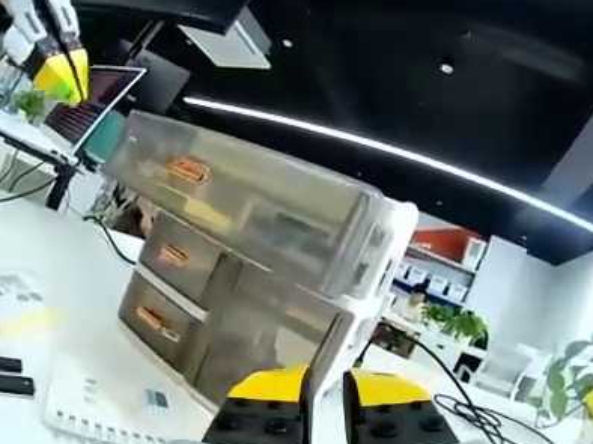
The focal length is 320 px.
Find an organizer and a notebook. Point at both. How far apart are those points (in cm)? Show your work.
Organizer: pixel (285, 212), depth ≈ 16.0 cm
Notebook: pixel (118, 413), depth ≈ 14.9 cm
Difference in the image plane ≈ 17.0 cm
Depth difference = 16.0 − 14.9 = 1.1 cm
Straight-line distance = √(difference in the image plane² + depth difference²) = √(17.0² + 1.1²) = 17.0 cm
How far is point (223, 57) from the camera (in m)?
3.166
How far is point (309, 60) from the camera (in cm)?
302.2
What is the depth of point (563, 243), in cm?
361.2
